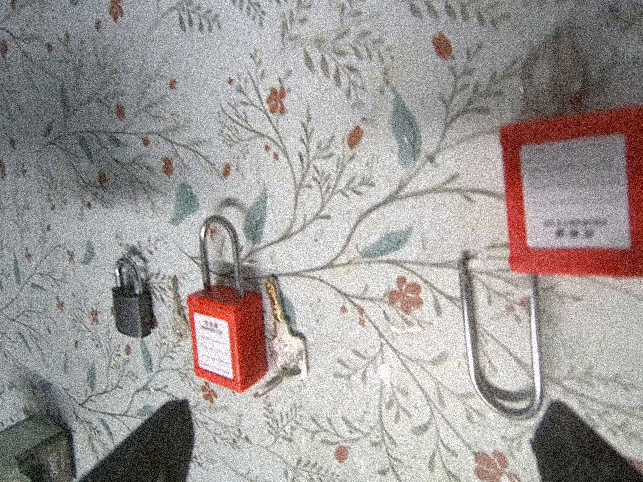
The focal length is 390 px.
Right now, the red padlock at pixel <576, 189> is 85 millimetres from the gripper tips.
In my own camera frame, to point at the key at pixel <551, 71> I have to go up.
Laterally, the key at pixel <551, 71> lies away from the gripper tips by 65 millimetres right.
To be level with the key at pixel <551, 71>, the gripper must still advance 74 millimetres.
